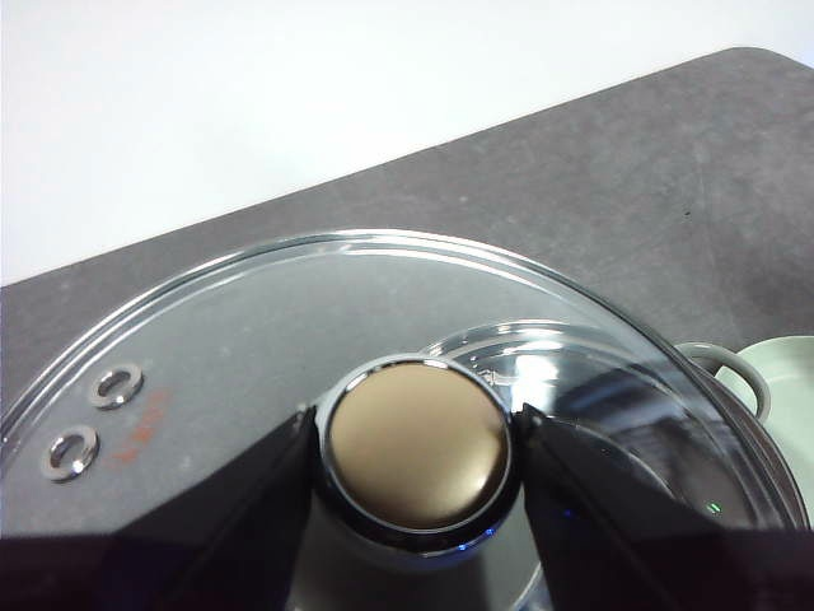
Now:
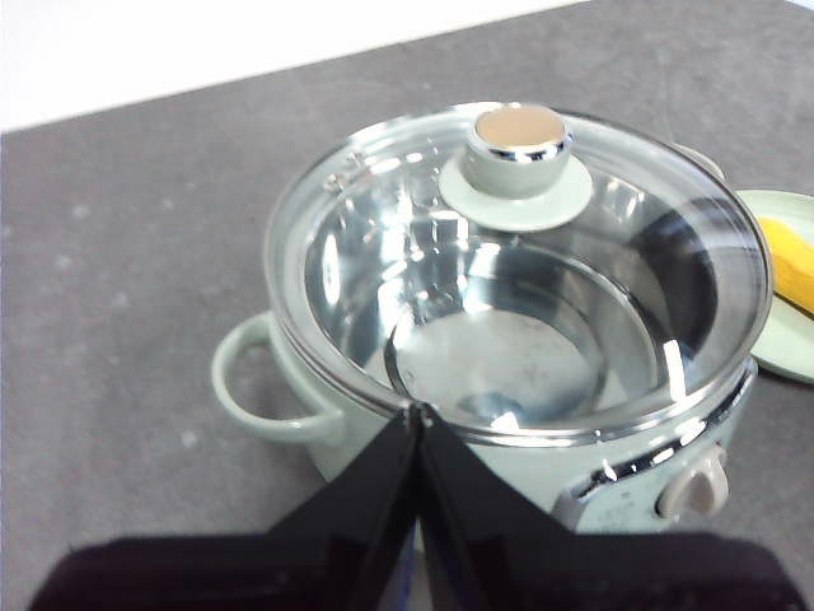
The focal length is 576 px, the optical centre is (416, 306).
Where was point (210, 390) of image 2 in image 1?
hidden
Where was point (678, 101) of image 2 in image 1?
[717, 210]
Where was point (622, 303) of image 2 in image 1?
hidden
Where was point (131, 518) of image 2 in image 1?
out of view
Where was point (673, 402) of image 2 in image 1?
out of view
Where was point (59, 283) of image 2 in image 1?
hidden
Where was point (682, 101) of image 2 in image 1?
[721, 210]
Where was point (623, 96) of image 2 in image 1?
[661, 205]
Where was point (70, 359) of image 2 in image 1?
hidden
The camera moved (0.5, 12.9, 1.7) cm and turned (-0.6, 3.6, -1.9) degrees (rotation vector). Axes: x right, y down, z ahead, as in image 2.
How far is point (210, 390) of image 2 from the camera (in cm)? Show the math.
Same point in image 1: hidden, so can't triangulate
Depth ≈ 40.6 cm
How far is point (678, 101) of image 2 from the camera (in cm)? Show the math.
Same point in image 1: (717, 210)
Lens distortion: small
With the camera's turn undone = (717, 210) rotated by (0.6, -3.6, 1.9) degrees = (676, 216)
Shift in y = 216 - 101 = 115 px
Pixels from centre = 216 - 306 = -90 px
Depth = (focal length · move down - pixels from centre · move ahead) / shift = (576 · 12.9 - (-90) · 1.7) / 115 = (7430.4 - (-153)) / 115 = 7583.4 / 115 = 65.9 cm
